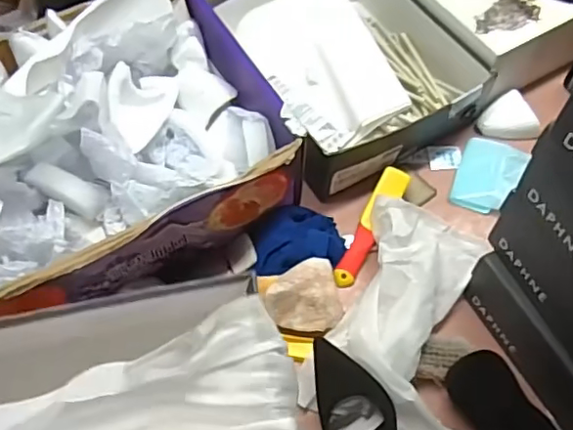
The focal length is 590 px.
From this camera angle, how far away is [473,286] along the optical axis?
66.0 centimetres

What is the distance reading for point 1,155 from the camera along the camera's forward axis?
0.56 meters

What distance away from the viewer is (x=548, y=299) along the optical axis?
0.55m

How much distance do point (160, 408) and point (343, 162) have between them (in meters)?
0.41

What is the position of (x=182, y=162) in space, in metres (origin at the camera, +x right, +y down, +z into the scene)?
(-0.125, -0.062, 0.707)

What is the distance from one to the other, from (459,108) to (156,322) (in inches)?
18.46

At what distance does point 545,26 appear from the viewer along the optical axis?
2.488 ft

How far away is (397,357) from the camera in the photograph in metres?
0.59

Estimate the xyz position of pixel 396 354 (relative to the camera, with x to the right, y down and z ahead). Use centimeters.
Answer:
(11.2, 14.3, 59.3)

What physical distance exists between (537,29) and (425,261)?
14.14 inches

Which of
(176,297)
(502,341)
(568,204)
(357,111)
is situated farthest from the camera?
(357,111)

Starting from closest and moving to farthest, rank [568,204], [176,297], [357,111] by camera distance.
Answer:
[176,297], [568,204], [357,111]

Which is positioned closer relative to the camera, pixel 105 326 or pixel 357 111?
pixel 105 326

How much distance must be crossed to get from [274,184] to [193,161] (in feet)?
0.37

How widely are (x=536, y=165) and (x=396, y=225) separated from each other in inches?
6.52

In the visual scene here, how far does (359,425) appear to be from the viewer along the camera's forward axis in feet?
1.90

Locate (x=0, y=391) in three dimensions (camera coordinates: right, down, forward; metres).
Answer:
(-0.192, 0.119, 0.388)

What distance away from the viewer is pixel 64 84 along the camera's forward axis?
0.64 metres

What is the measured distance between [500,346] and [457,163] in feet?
0.82

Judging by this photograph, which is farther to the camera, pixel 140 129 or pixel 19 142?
pixel 140 129

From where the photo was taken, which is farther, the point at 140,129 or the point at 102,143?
the point at 140,129

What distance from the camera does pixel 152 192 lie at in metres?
0.60

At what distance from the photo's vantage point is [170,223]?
0.60 m
